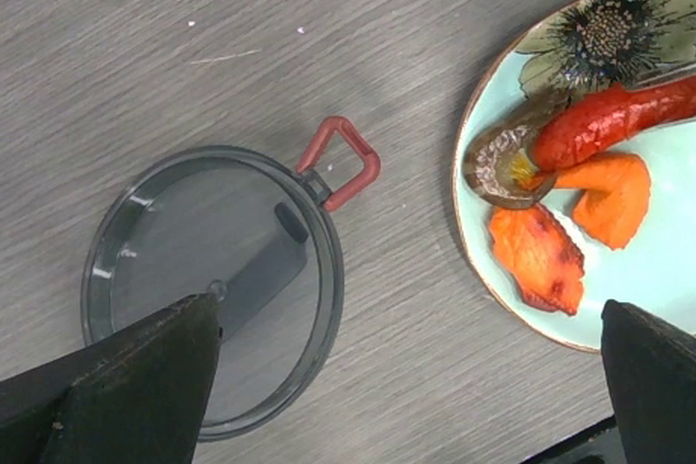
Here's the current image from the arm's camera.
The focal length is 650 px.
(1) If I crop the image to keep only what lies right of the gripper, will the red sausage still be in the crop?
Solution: yes
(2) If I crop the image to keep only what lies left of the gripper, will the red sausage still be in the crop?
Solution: no
